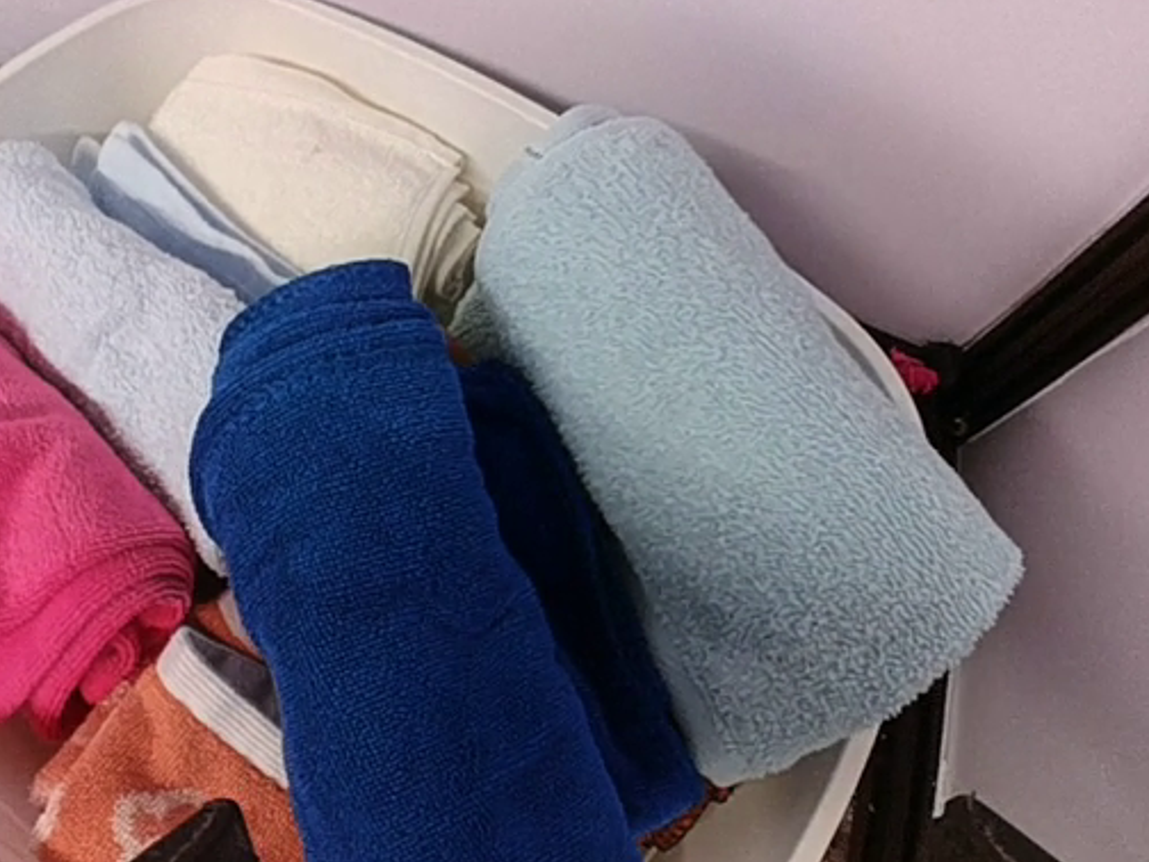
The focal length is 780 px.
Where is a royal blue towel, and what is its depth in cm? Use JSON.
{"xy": [555, 537], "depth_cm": 18.6}
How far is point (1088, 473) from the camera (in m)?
0.300
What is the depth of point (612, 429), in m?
0.179
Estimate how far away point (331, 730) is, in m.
0.135
